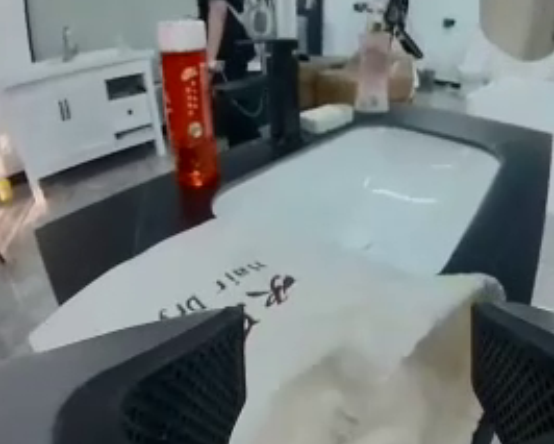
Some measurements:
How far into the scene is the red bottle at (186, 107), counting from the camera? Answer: Roughly 37.2 cm.
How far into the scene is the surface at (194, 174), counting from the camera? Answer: Roughly 43.0 cm.
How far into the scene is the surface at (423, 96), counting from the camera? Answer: Roughly 356.4 cm.
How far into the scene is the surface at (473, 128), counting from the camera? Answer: Roughly 56.3 cm.
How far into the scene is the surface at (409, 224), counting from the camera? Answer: Roughly 34.8 cm.
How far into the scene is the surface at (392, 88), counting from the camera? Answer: Roughly 259.7 cm.
